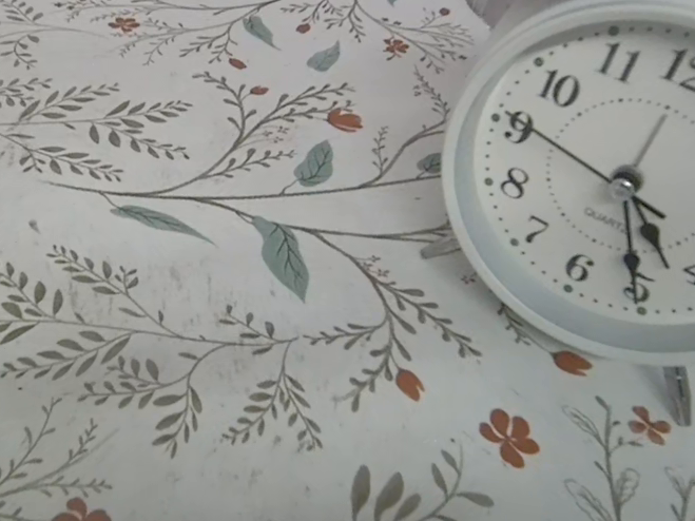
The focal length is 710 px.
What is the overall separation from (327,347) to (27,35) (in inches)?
8.73

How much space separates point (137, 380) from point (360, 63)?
0.212 metres

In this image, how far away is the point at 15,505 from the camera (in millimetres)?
181

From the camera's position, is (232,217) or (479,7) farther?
(479,7)

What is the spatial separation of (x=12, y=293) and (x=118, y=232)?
0.045 meters

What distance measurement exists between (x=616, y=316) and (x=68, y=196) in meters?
0.193

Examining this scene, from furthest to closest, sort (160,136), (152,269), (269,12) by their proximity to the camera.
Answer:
(269,12), (160,136), (152,269)

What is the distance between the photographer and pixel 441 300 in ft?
0.876

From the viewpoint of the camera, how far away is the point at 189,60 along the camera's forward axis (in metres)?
0.341

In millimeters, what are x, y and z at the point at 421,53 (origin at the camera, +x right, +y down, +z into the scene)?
(35, -104, 389)

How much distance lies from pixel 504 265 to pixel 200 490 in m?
0.121

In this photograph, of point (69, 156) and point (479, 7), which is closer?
point (69, 156)

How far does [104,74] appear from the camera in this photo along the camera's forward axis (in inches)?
12.58

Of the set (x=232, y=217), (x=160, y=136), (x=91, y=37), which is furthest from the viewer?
(x=91, y=37)

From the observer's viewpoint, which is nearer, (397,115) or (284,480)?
(284,480)

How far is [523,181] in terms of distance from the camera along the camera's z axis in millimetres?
241

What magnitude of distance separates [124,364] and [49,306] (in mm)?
34

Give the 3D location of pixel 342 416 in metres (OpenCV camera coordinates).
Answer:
(-0.004, 0.044, 0.225)

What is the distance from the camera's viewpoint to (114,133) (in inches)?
11.48

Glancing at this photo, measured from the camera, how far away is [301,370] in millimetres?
233

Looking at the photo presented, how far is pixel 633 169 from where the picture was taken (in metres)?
0.223

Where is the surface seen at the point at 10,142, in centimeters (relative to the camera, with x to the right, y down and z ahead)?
(-14.2, -4.6, 27.4)

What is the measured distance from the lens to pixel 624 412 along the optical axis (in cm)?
25.3
